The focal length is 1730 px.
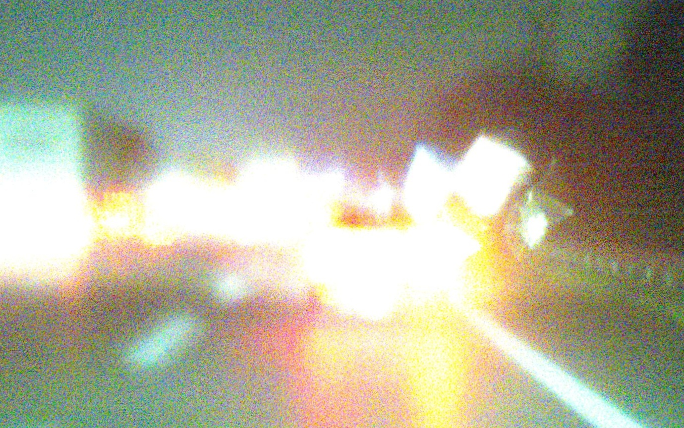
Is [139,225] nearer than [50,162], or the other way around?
[50,162]

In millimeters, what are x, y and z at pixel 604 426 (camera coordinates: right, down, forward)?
(1830, 1476, 12047)

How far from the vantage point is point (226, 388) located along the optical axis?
1411 cm

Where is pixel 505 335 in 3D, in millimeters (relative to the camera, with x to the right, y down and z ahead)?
(1877, 1389, 19843)

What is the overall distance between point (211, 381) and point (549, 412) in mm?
3110

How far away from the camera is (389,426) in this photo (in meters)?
11.9

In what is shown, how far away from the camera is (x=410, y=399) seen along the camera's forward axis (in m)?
13.3

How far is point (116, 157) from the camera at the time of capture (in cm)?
4805

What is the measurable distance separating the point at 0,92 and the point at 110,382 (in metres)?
28.9

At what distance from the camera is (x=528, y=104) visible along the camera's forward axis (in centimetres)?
6592

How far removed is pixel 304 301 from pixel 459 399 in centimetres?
655

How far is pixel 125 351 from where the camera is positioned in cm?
1705

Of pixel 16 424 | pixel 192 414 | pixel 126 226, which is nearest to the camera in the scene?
pixel 16 424

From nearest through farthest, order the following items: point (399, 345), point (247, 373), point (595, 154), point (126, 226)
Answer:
point (247, 373) → point (399, 345) → point (126, 226) → point (595, 154)

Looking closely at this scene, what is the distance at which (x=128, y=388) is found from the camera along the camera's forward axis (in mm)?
14439

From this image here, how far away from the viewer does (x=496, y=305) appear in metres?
20.0

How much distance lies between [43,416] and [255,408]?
165cm

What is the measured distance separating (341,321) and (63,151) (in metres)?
24.0

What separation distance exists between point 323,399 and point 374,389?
728 millimetres

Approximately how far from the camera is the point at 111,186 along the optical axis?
4711 cm

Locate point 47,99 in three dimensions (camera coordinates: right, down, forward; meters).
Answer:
(-7.25, -2.81, 42.65)

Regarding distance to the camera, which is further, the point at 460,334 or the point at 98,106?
the point at 98,106

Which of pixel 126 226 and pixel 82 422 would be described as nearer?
pixel 82 422
